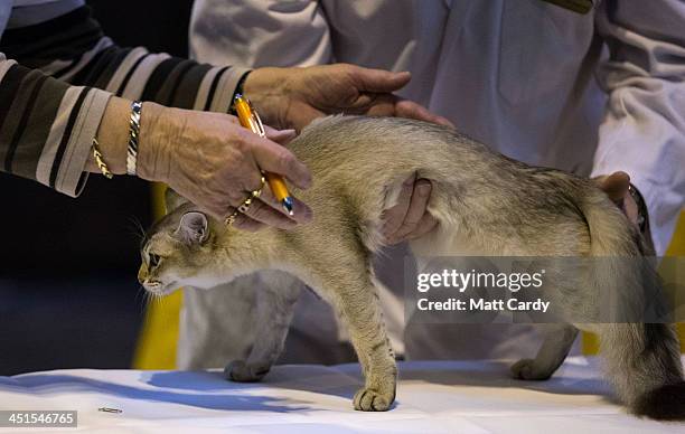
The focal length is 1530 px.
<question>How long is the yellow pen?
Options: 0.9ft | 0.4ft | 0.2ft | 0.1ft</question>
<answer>0.4ft</answer>
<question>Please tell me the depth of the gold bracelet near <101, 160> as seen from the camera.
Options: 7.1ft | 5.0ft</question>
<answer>5.0ft</answer>
